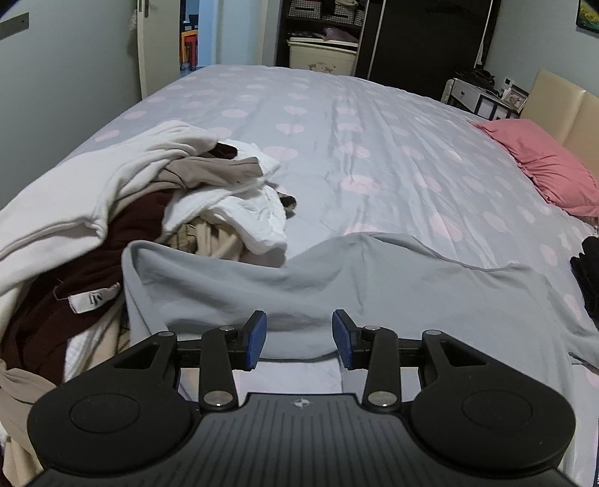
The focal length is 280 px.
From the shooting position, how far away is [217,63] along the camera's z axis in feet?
8.91

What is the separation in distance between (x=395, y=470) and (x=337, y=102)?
0.98 m

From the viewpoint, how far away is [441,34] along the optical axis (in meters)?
1.54

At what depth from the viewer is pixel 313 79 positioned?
105.6 centimetres

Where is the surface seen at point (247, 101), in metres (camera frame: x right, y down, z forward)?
(-0.168, -0.463, 0.768)

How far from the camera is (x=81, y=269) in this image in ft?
0.57

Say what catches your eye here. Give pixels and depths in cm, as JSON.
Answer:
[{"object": "white tag", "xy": [93, 299], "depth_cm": 17.5}, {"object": "grey shirt", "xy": [337, 284], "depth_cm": 33.9}]

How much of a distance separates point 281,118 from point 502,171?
2.432 feet

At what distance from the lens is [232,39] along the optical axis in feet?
8.14

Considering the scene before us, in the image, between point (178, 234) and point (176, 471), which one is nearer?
point (176, 471)

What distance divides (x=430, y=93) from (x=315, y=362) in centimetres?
242.6

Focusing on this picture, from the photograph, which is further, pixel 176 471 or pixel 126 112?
pixel 126 112

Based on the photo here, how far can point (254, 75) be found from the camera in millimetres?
1031

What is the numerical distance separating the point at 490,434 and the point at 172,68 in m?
2.55

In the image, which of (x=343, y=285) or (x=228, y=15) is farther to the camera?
(x=228, y=15)

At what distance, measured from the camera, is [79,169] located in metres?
0.20

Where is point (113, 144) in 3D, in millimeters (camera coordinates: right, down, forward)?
(-460, -263, 538)

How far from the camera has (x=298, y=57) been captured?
78.14 inches
